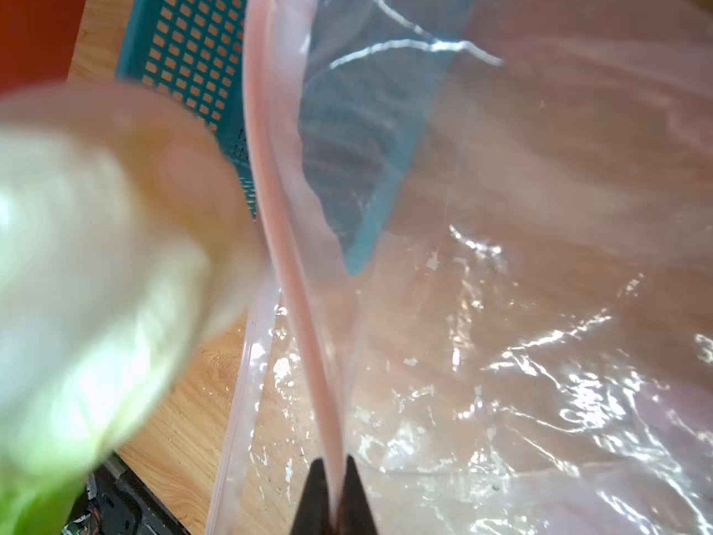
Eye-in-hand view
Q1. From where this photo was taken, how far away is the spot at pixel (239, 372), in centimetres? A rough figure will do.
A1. 37 centimetres

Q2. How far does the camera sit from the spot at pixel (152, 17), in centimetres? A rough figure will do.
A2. 29 centimetres

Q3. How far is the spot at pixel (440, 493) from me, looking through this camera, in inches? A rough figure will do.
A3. 11 inches

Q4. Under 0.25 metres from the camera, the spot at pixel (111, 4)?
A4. No

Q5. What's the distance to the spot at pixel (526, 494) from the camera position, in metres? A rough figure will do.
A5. 0.26 metres

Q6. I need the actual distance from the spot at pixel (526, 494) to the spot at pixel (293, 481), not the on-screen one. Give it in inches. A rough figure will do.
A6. 8 inches

